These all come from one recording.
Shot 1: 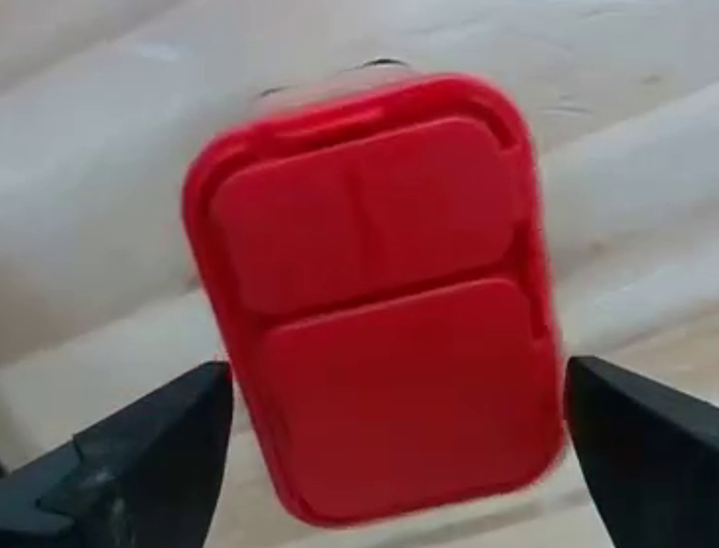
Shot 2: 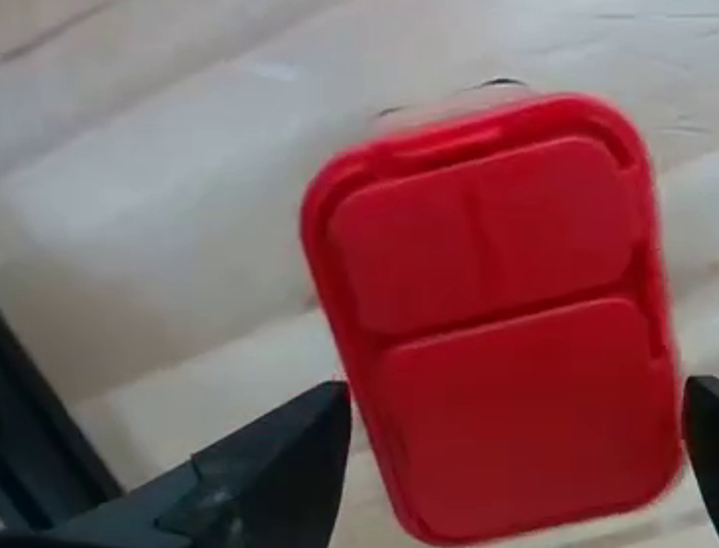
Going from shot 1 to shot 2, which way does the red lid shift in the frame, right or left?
right
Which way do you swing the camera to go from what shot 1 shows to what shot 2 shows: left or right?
left
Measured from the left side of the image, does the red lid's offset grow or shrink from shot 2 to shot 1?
shrink
